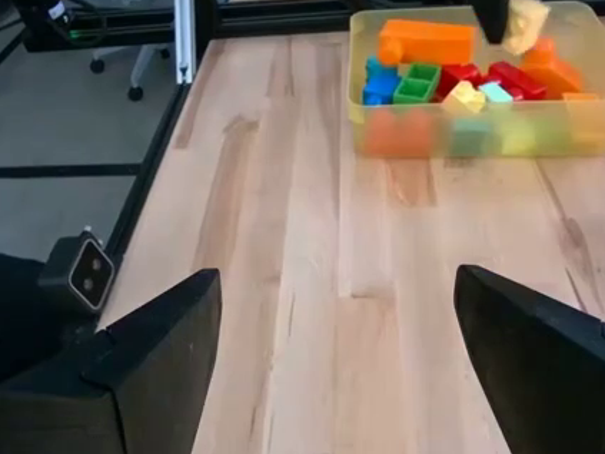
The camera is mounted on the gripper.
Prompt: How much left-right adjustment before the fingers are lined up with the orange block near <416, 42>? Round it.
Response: 0.10 m to the right

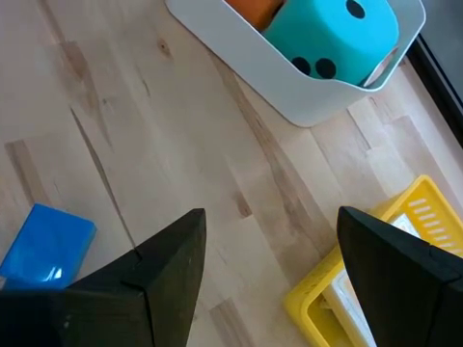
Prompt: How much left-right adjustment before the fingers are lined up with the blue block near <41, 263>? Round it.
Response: 0.12 m to the left

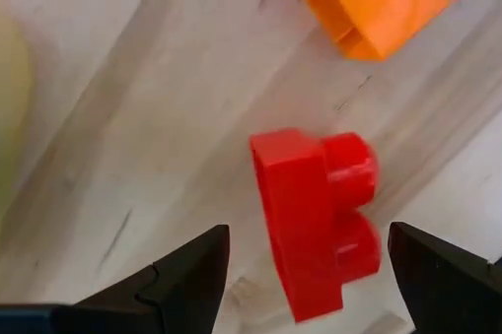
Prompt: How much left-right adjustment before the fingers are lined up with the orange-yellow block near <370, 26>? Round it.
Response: 0.01 m to the right

